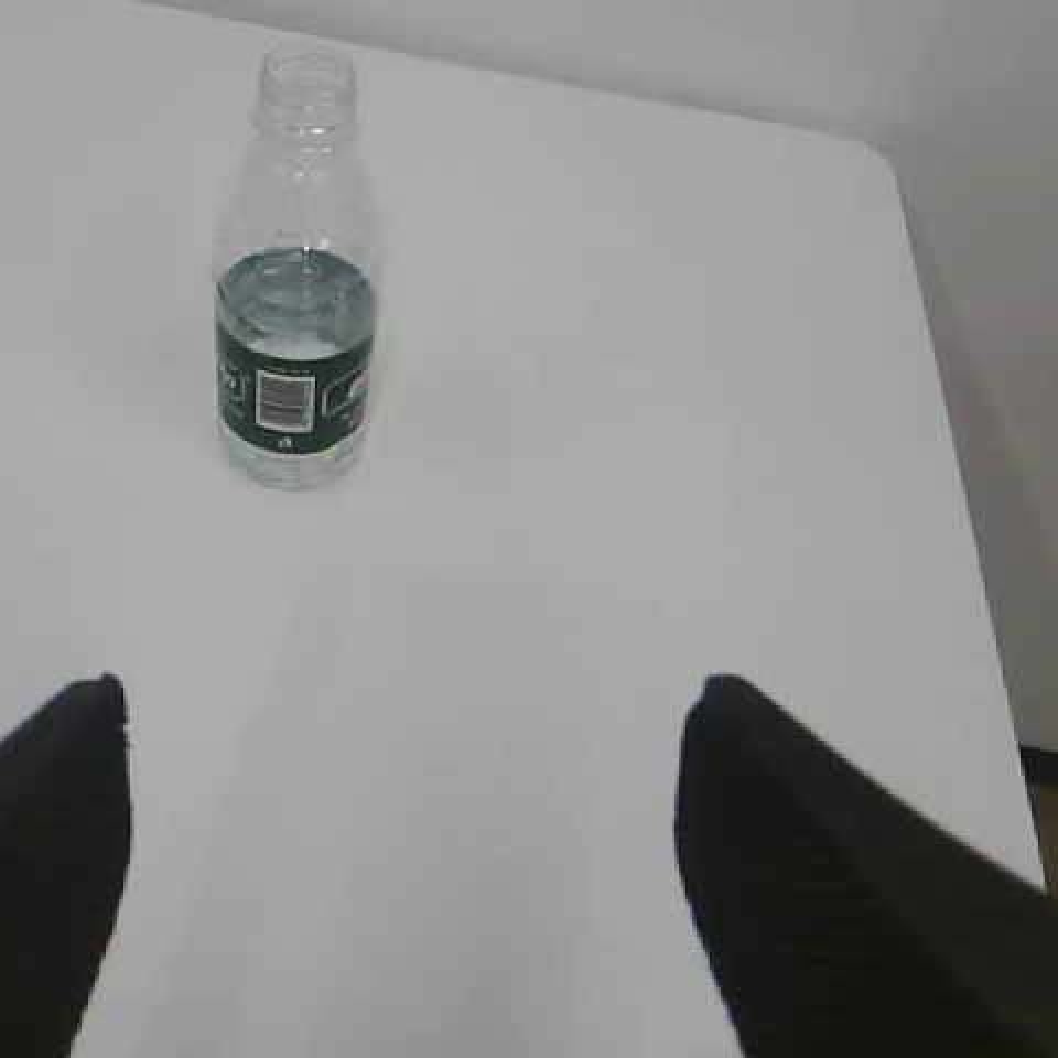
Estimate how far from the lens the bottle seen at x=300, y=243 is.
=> 35.3 centimeters
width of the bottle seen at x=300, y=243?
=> 5.7 centimeters
